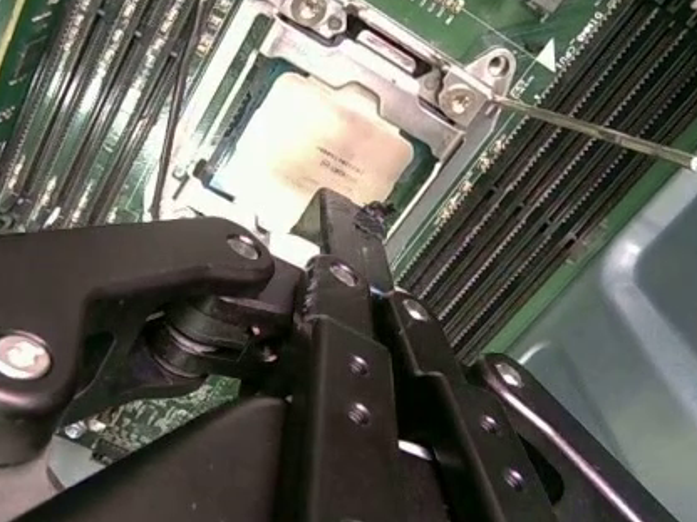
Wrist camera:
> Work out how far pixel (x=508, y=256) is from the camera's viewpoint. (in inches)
8.1 in.
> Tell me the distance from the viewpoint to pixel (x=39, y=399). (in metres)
0.063 m.
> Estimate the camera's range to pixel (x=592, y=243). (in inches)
8.2 in.
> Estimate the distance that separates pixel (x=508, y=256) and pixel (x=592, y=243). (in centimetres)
2.6 cm.
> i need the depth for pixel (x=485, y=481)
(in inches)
3.3 in.
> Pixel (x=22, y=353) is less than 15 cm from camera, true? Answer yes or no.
Yes.
